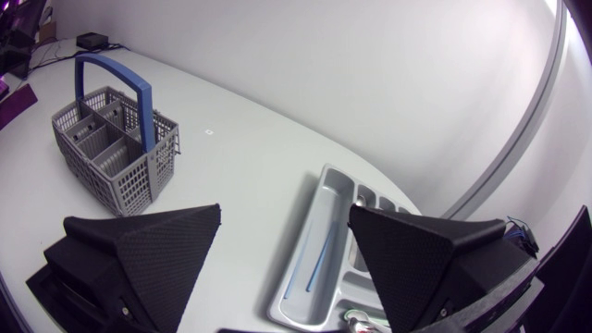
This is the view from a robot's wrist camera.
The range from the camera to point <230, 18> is 59 centimetres.
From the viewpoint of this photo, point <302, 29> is 57 centimetres away.
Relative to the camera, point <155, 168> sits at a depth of 27 centimetres.
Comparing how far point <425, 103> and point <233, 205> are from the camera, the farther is point <425, 103>.
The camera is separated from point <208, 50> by 67 centimetres.
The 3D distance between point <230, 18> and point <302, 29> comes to 25 centimetres.
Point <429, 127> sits 63 centimetres from the camera.
